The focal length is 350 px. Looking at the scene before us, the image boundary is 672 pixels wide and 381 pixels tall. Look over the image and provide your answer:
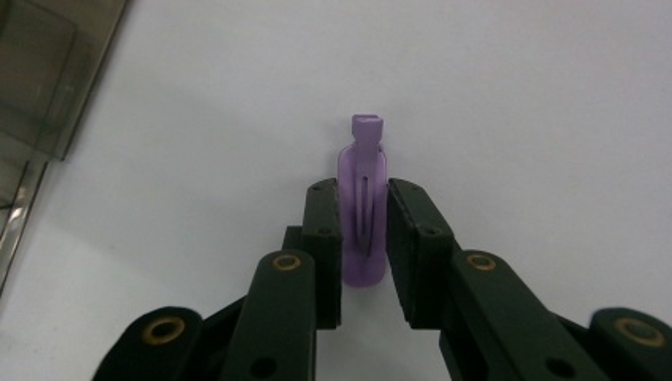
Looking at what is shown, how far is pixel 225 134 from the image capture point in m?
0.115

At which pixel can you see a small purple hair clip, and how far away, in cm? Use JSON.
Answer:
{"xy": [362, 156], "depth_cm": 8.8}

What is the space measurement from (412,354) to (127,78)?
13.4 cm

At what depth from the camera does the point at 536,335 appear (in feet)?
0.169

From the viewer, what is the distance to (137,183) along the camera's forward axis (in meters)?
0.117

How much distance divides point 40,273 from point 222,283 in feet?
0.217

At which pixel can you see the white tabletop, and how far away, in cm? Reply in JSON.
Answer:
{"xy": [514, 96], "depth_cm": 10.9}

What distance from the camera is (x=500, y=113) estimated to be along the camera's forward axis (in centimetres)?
11.0

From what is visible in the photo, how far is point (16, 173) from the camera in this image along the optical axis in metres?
0.118

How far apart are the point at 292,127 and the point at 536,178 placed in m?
0.081

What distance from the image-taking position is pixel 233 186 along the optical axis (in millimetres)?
116

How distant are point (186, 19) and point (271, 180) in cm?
6.0

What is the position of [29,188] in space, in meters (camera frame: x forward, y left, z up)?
(0.118, 0.106, 0.001)

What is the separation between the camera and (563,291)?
0.112 m

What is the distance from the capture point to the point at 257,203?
115 mm

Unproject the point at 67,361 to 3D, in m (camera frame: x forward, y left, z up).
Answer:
(0.123, 0.096, -0.061)
